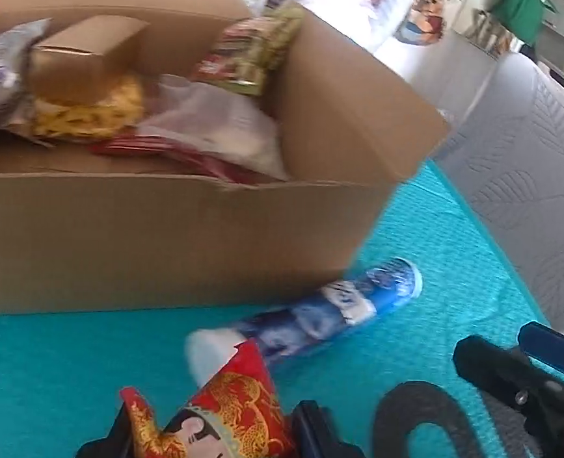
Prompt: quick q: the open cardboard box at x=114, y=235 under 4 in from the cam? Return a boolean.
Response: false

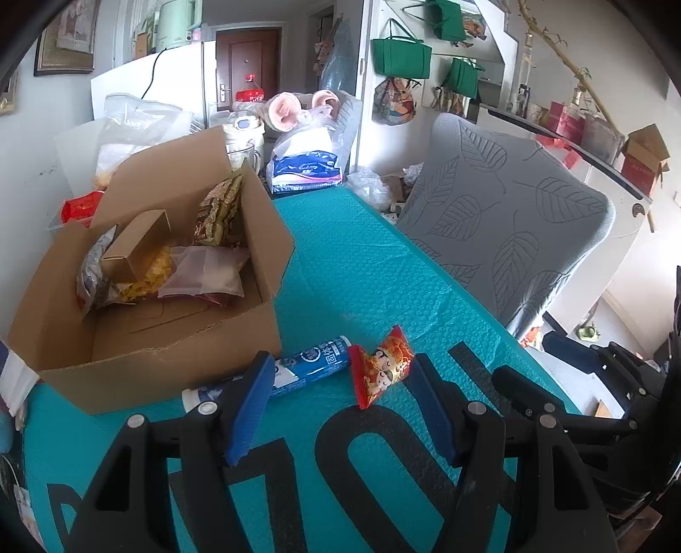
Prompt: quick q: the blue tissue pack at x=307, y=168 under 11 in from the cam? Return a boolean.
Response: false

